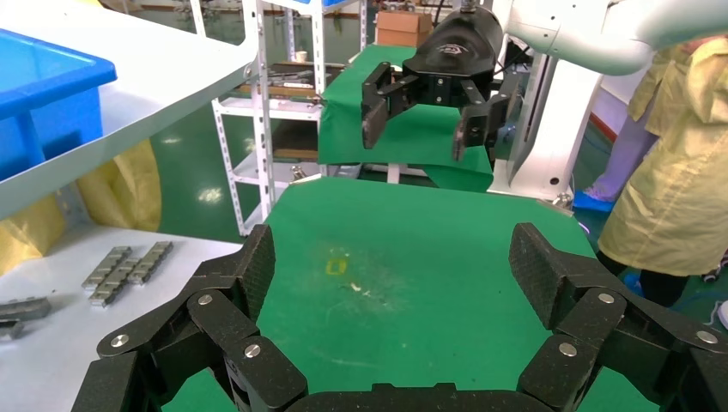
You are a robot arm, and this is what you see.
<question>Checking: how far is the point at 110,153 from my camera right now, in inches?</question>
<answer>Roughly 12.3 in from the viewpoint.</answer>
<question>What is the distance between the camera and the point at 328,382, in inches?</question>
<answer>Approximately 16.7 in.</answer>
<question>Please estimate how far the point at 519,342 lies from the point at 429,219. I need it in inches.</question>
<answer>About 10.9 in, straight-line.</answer>
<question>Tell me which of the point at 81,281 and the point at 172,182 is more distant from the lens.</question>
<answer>The point at 172,182 is deeper.</answer>
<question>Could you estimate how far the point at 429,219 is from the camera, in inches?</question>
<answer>27.6 in from the camera.</answer>
